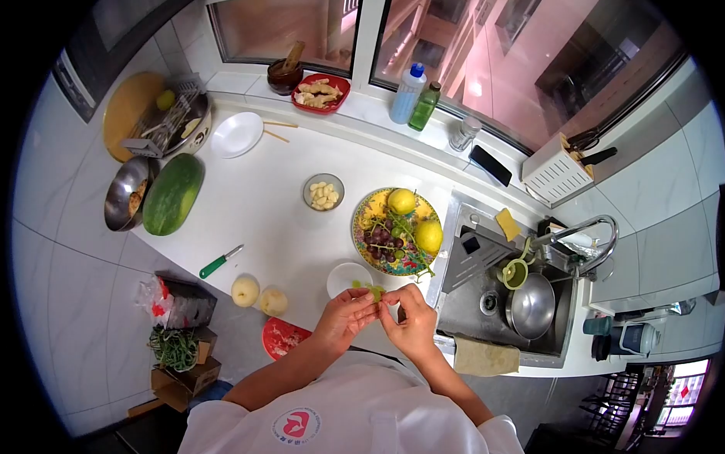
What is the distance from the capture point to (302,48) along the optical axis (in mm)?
549

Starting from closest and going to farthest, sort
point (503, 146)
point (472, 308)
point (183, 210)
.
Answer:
point (183, 210) → point (503, 146) → point (472, 308)

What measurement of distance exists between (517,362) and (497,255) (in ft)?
1.317

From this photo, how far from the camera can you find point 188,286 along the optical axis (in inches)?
45.70

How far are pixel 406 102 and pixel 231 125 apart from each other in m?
0.608

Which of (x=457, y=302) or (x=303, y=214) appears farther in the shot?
(x=457, y=302)

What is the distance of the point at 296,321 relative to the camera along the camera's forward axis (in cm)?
56.8

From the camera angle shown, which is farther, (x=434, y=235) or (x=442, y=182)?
(x=442, y=182)

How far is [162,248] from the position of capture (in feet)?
2.152

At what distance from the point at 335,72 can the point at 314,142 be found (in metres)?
0.262

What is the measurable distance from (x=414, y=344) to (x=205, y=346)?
1.379 m

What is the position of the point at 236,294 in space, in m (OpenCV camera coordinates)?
(-0.321, 0.167, 0.521)

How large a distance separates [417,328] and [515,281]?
0.698 meters

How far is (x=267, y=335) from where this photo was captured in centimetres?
110.0

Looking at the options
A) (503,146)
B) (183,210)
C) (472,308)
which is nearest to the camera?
(183,210)

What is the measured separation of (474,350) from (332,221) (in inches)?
22.84

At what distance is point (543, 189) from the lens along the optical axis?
24.78 inches

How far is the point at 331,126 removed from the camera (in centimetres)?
72.5

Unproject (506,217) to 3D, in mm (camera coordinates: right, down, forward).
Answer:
(520, -38, 746)

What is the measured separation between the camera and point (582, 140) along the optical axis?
43.3cm

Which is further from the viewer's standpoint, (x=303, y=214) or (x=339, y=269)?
(x=303, y=214)

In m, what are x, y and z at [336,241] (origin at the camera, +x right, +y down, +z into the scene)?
(-0.071, 0.039, 0.651)

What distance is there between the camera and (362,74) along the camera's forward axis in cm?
63.9
